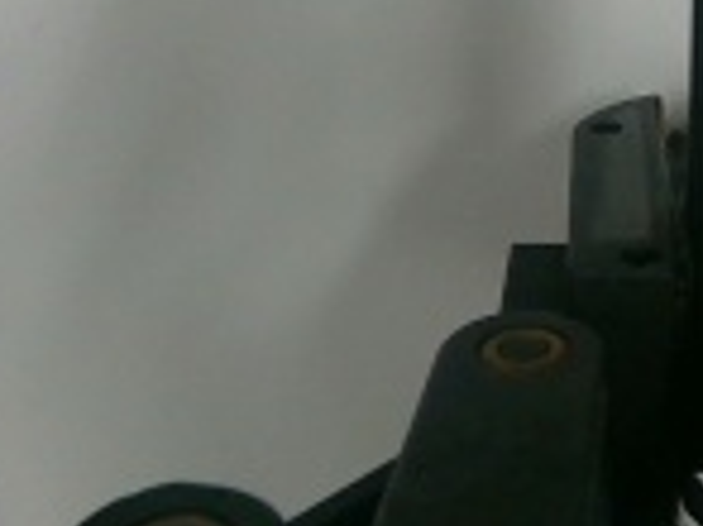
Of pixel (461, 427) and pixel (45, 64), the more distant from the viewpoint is pixel (45, 64).
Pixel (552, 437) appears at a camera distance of 6.6 cm.
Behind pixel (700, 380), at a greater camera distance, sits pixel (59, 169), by 9.8 cm.
